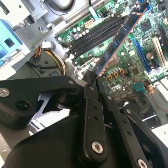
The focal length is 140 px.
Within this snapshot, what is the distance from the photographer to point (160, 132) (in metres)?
0.27

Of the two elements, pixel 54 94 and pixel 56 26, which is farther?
pixel 56 26

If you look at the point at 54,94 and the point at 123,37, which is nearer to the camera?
the point at 54,94

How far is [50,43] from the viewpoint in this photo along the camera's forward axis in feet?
1.06

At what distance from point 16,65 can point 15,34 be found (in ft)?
0.19

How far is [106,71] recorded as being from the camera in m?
0.38

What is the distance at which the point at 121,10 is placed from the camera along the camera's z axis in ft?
0.99

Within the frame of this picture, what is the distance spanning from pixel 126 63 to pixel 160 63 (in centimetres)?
9.1

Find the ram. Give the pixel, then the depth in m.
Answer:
[121,36], 0.144 m

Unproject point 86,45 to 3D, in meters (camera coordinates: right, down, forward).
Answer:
(0.006, -0.094, 0.337)

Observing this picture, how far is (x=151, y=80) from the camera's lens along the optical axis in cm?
38.7

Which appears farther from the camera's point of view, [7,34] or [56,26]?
[56,26]

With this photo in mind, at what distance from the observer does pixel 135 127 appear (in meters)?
0.10

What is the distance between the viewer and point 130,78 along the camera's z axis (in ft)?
1.27

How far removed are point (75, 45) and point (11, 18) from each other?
0.564 ft

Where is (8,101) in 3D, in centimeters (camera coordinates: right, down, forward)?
(-3.7, 0.8, 6.8)

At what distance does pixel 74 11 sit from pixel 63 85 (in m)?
0.27

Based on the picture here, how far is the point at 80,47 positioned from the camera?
0.34m
